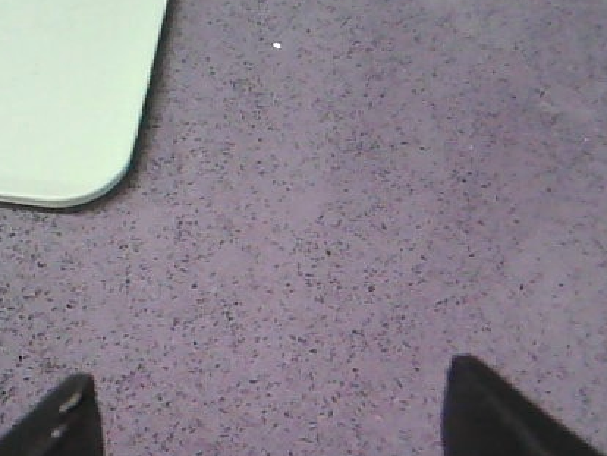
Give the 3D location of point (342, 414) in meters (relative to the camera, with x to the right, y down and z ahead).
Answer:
(0.016, 0.078, 0.306)

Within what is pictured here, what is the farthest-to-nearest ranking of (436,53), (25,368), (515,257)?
1. (436,53)
2. (515,257)
3. (25,368)

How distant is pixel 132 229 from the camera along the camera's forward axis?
1.120ft

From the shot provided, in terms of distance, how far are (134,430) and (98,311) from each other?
5.6 centimetres

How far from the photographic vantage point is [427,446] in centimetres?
30.4

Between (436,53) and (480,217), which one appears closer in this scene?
(480,217)

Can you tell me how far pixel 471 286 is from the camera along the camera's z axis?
0.351 metres

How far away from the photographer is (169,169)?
1.195ft

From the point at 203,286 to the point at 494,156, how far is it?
178 mm

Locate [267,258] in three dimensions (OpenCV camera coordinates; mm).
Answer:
(-17, 15, 343)

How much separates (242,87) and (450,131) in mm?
118

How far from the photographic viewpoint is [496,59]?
1.454ft

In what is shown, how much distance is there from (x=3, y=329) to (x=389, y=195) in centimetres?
19.5

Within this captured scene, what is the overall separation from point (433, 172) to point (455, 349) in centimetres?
10.1

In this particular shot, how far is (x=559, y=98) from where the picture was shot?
0.432 m

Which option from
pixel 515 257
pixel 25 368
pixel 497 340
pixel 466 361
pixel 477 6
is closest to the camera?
pixel 466 361

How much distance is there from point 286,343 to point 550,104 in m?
0.221

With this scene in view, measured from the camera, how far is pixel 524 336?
13.39 inches

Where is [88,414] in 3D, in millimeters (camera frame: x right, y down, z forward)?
(-30, 26, 101)

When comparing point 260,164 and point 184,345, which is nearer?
point 184,345

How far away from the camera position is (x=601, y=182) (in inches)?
15.72

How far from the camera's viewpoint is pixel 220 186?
0.363 meters

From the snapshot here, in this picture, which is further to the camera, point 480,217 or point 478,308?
point 480,217
